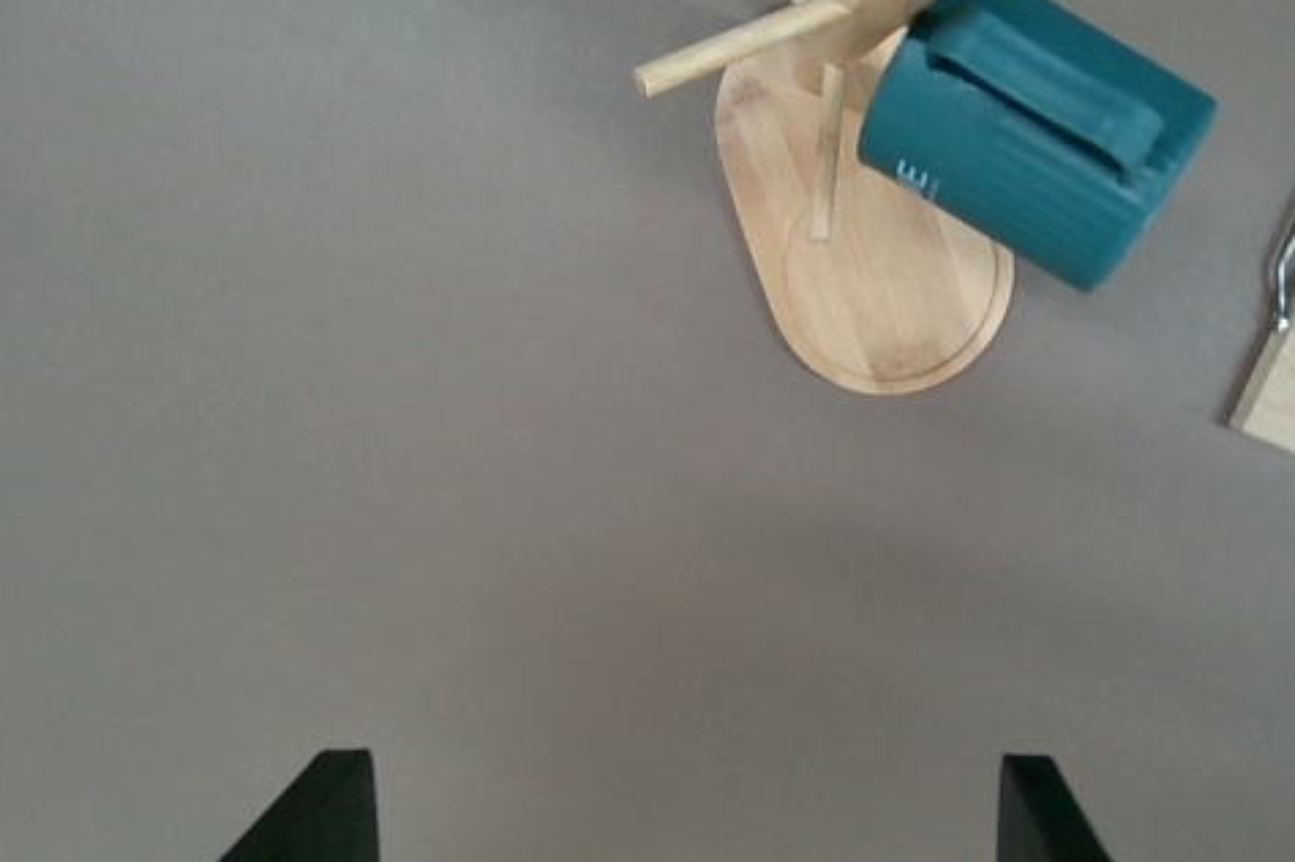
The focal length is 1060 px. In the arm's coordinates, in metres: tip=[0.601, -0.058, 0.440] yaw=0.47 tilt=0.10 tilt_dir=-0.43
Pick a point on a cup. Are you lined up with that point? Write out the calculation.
Cup: pixel (1031, 145)
Where the gripper would land: (685, 398)
Error right in the image ≈ 0.111 m
Error up in the image ≈ 0.115 m
Image right, in the arm's axes = (cos(yaw), sin(yaw)) = (cos(0.47), sin(0.47)) = (0.892, 0.453)
Image up, in the arm's axes = (-sin(yaw), cos(yaw)) = (-0.453, 0.892)
Move = error right × image right + error up × image up = 0.111 × (0.892, 0.453) + 0.115 × (-0.453, 0.892) = (0.047, 0.153) m
Target = tip + move = (0.601, -0.058) + (0.047, 0.153) = (0.648, 0.095) m
Distance to move = √(0.047² + 0.153²) = 0.160 m
Lined up (within 0.02 m)? 0.160 ≥ 0.02, so no
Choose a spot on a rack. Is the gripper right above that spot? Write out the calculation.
Rack: pixel (881, 285)
Where the gripper would land: (685, 398)
Error right in the image ≈ 0.111 m
Error up in the image ≈ 0.061 m
Image right, in the arm's axes = (cos(yaw), sin(yaw)) = (cos(0.47), sin(0.47)) = (0.892, 0.453)
Image up, in the arm's axes = (-sin(yaw), cos(yaw)) = (-0.453, 0.892)
Move = error right × image right + error up × image up = 0.111 × (0.892, 0.453) + 0.061 × (-0.453, 0.892) = (0.071, 0.105) m
Target = tip + move = (0.601, -0.058) + (0.071, 0.105) = (0.672, 0.047) m
Distance to move = √(0.071² + 0.105²) = 0.127 m
Lined up (within 0.02 m)? 0.127 ≥ 0.02, so no
